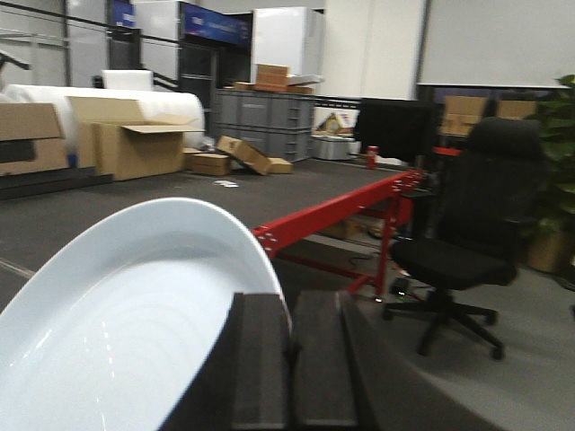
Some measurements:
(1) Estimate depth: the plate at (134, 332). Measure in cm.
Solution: 23.1 cm
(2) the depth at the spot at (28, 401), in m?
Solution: 0.227 m
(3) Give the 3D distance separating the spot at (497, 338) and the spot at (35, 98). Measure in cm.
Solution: 226.3 cm
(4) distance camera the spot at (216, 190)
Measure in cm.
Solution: 190.4 cm
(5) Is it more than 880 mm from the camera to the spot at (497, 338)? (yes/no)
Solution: Yes
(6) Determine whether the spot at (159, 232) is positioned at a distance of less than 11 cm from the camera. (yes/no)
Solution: No
